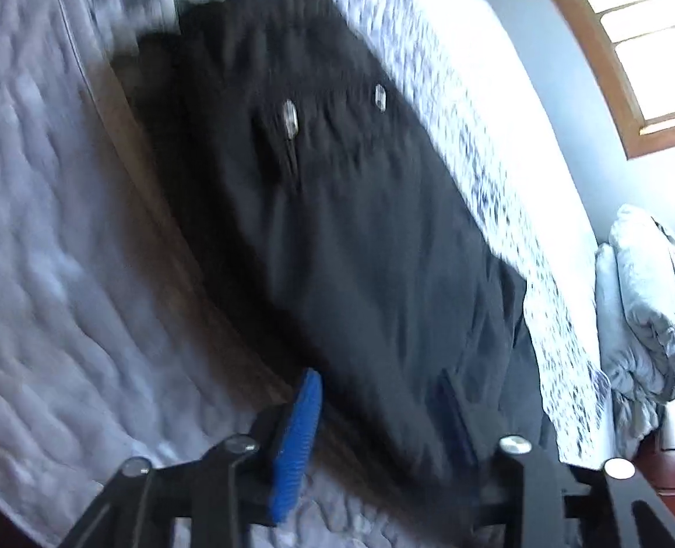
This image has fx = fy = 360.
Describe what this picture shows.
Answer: A gripper reaches toward a dark garment lying on a quilted bed cover, with a window and some pale bedding in the background.
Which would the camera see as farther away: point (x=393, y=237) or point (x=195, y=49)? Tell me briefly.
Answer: Point (x=393, y=237) is further.
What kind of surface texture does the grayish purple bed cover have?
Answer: Quilted and puckered
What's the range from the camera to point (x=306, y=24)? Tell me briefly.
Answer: Its depth is about 170 millimeters.
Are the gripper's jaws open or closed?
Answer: Open
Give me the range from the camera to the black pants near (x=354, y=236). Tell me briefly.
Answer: It's about 169 millimeters away.
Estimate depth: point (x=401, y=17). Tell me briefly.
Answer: 385 millimeters, roughly.
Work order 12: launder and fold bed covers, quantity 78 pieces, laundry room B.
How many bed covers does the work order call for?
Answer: The work order calls for 78 pieces.
